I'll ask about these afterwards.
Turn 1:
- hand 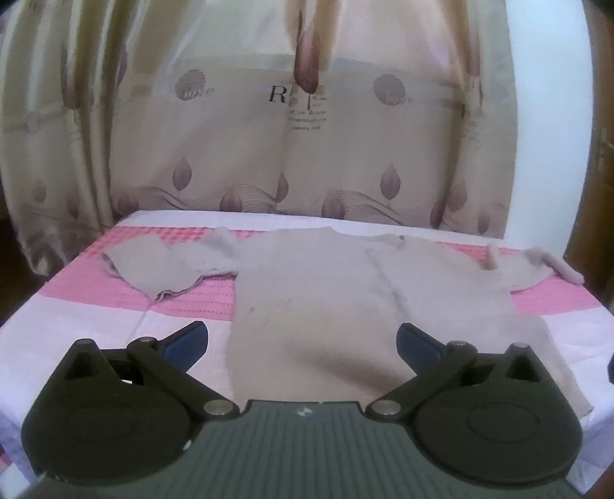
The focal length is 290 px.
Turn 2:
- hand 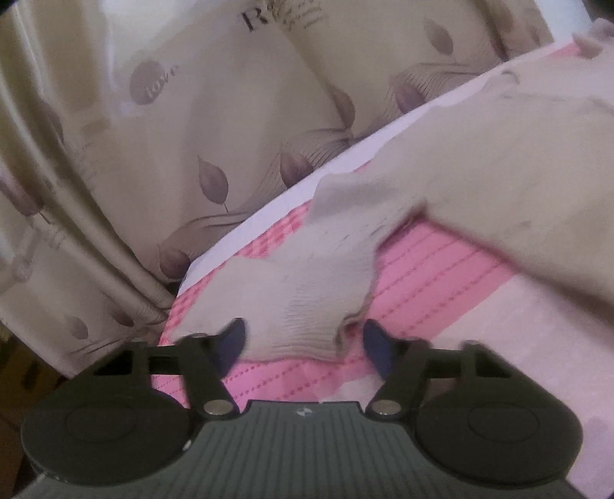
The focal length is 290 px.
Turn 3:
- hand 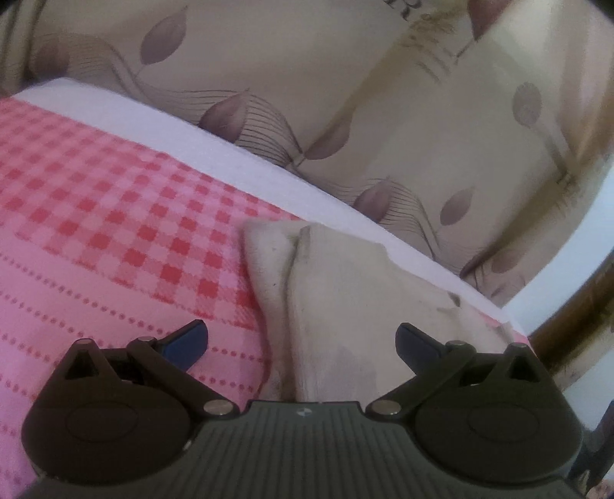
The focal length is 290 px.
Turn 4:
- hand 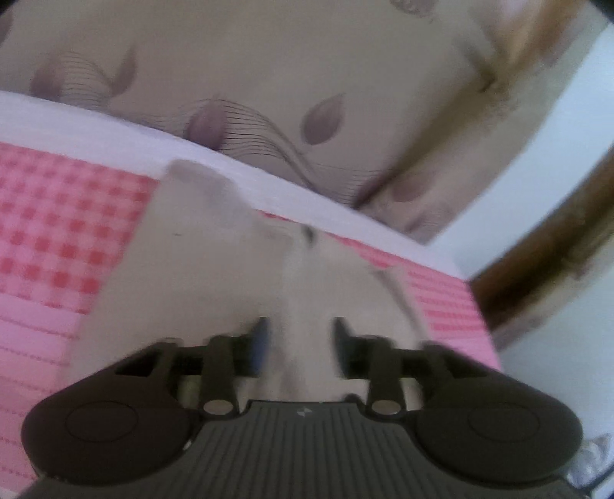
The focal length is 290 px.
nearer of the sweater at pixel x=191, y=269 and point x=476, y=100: the sweater at pixel x=191, y=269
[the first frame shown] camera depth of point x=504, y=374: 6.4 centimeters
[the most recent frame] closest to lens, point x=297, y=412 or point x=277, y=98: point x=297, y=412
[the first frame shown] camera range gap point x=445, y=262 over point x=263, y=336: 11.0 centimeters
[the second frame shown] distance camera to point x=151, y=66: 32.7 centimeters
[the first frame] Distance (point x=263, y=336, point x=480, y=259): 40.7 centimeters
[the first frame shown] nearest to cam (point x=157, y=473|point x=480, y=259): point x=157, y=473
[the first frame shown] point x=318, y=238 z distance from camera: 49.2 centimeters
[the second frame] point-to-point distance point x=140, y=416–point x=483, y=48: 66.2 centimeters
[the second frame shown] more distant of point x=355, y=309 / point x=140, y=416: point x=355, y=309
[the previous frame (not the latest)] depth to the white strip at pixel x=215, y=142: 32.7 centimeters
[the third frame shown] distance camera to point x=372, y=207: 43.4 centimeters
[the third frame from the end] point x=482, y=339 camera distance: 9.1 centimeters
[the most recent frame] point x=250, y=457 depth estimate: 4.5 centimeters
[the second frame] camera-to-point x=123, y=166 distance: 38.4 centimeters
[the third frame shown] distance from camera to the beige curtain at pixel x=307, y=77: 30.3 centimeters
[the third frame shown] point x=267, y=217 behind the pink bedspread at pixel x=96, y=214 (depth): 12.3 centimeters
